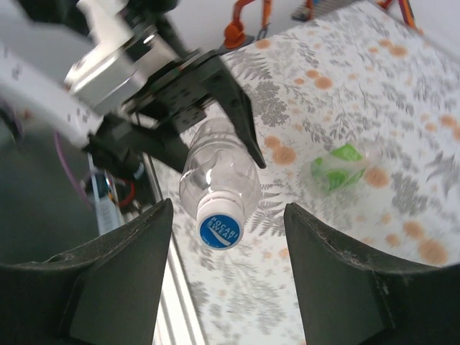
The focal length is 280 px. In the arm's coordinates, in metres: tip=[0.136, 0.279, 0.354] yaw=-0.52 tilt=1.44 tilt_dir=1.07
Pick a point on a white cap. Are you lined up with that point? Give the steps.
White cap: pixel (221, 212)
Where the gripper would land if lowered straight down: (234, 225)
Offset right in the image ≈ -0.007 m
Offset up in the image ≈ 0.006 m
Image right, in the arm's axes = (cos(yaw), sin(yaw)) = (cos(-0.52), sin(-0.52)) = (0.868, -0.497)
Image up, in the arm's axes = (-sin(yaw), cos(yaw)) = (0.497, 0.868)
Move = offset right × image right + offset up × image up = -0.007 × (0.868, -0.497) + 0.006 × (0.497, 0.868) = (-0.003, 0.009) m
New position = tip + move = (0.136, 0.279) + (-0.003, 0.009) = (0.133, 0.288) m
Distance to move = √((-0.003)² + 0.009²) = 0.009 m
Lined up (within 0.02 m)? 0.009 < 0.02, so yes
